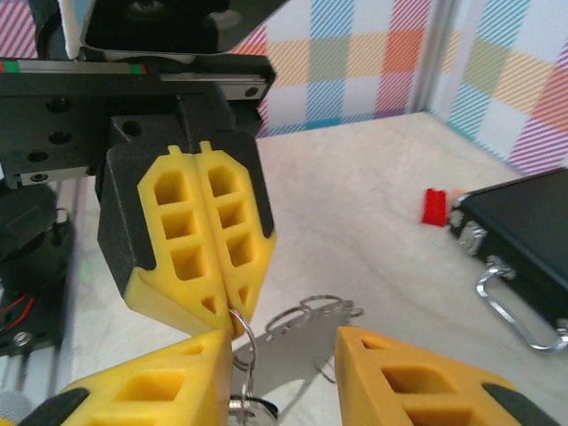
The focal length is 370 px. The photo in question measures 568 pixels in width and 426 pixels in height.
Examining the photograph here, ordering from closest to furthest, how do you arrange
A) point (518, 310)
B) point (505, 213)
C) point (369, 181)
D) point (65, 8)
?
point (65, 8)
point (518, 310)
point (505, 213)
point (369, 181)

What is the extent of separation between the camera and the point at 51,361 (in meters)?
0.366

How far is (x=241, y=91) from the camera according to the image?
5.93 inches

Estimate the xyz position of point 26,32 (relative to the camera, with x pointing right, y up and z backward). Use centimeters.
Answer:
(-38.2, 26.8, -53.0)

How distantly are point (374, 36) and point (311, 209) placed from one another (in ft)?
1.379

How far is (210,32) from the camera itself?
4.33 inches

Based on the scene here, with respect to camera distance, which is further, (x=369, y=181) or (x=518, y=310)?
(x=369, y=181)

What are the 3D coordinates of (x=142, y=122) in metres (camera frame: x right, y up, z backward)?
(-0.045, 0.029, -0.115)

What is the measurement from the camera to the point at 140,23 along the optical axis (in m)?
0.103

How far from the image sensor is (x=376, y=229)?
523 mm

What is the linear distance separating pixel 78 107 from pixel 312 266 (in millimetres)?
389

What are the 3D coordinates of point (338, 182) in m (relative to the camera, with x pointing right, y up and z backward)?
(0.090, 0.051, -0.612)

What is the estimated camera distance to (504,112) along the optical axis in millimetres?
682

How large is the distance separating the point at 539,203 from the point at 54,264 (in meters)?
0.599

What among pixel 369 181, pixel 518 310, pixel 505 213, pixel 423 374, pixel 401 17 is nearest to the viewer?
pixel 423 374

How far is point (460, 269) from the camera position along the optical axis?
468mm

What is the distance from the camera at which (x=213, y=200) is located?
0.119 meters

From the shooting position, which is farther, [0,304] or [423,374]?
[0,304]

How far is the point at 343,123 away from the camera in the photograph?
2.769ft

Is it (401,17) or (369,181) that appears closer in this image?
(369,181)

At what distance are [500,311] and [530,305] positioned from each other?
0.114 feet

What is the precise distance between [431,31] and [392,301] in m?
0.618

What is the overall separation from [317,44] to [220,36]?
2.158ft
